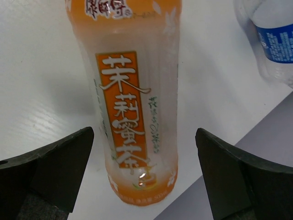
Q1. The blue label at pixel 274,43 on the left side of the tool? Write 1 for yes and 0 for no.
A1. 0

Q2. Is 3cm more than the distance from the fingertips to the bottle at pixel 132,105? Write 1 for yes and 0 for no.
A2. 0

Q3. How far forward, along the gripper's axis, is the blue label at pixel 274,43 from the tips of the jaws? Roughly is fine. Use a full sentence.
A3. The approach-axis offset between the TCP and the blue label at pixel 274,43 is 2in.

